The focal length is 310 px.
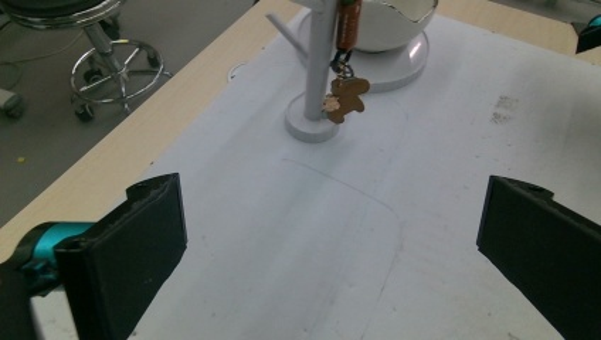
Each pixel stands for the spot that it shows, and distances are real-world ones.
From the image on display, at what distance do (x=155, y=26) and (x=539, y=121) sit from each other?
157.5 centimetres

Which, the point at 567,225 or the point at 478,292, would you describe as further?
the point at 478,292

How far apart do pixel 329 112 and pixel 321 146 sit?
38 millimetres

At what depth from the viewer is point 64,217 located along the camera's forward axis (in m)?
0.290

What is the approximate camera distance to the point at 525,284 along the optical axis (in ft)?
0.258

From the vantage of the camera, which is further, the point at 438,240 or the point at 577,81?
the point at 577,81

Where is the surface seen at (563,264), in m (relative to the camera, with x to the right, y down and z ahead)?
(0.059, 0.021, 0.068)

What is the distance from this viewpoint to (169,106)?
365mm

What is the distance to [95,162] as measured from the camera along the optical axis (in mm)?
323

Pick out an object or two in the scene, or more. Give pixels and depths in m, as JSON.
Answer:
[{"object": "stand", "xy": [316, 67], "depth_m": 0.262}, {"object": "gingerbread-man keychain", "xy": [346, 98], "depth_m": 0.283}]

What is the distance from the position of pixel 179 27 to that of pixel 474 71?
4.669ft

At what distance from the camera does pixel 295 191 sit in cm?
28.8

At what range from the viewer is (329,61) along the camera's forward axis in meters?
0.260

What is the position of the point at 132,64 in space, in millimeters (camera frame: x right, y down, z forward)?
(-691, -435, 1256)

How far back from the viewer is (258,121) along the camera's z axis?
331 millimetres

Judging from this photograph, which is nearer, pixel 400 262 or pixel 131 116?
pixel 400 262

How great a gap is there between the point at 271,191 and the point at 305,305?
10.3 centimetres

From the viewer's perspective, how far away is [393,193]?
0.953ft
